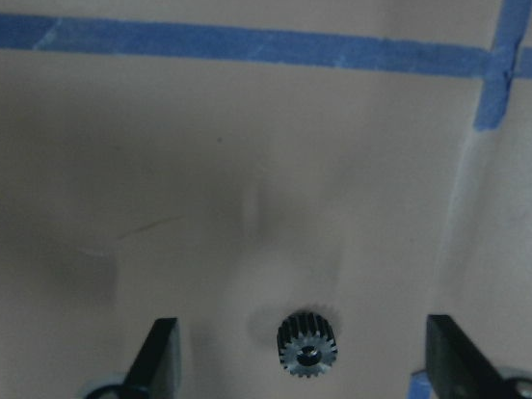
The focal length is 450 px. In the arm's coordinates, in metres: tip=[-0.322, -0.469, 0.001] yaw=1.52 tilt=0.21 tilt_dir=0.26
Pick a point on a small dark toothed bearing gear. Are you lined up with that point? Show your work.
Small dark toothed bearing gear: at (306, 343)
Where the gripper would land: (298, 322)
Offset right in the picture: about 0.002 m
Offset up in the picture: about -0.007 m
Picture right, in the arm's axes = (cos(yaw), sin(yaw)) = (cos(1.52), sin(1.52)) = (0.051, 0.999)
Picture up, in the arm's axes = (-sin(yaw), cos(yaw)) = (-0.999, 0.051)
Move = offset right * picture right + offset up * picture up = 0.002 * (0.051, 0.999) + (-0.007) * (-0.999, 0.051) = (0.007, 0.002) m
New position = tip + move = (-0.322, -0.469) + (0.007, 0.002) = (-0.315, -0.467) m
Distance to move = sqrt(0.007^2 + 0.002^2) = 0.007 m
Lined up (within 0.02 m)? 0.007 < 0.02, so yes
